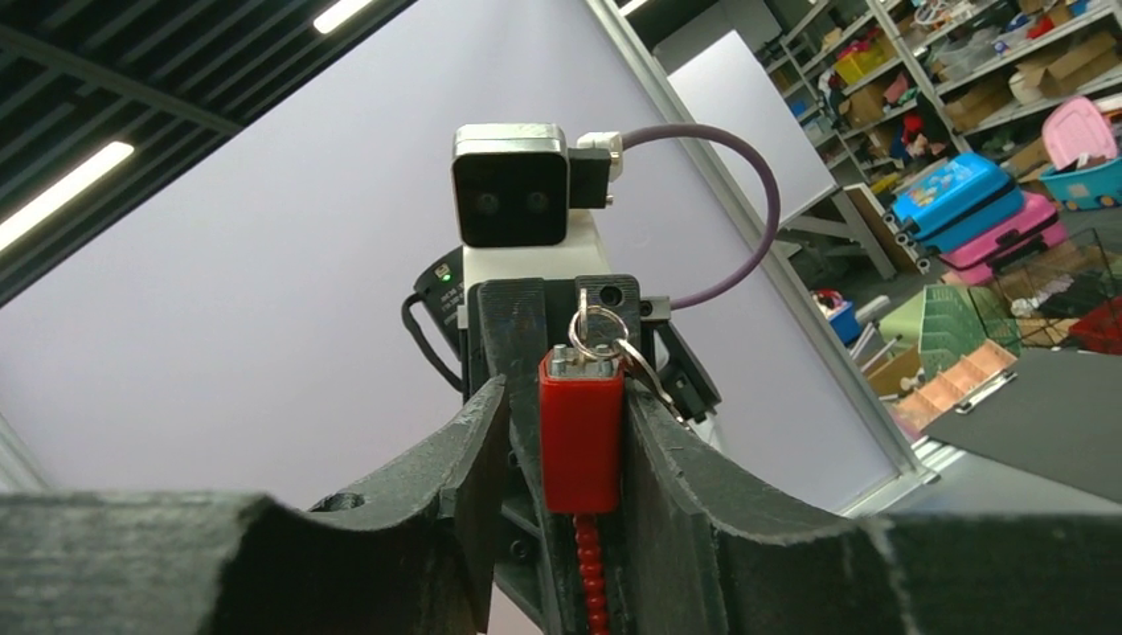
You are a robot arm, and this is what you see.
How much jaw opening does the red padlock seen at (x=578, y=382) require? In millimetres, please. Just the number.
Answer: 17
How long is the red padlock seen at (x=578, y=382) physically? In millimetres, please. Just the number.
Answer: 33
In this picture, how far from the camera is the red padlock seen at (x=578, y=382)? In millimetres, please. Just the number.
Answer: 118
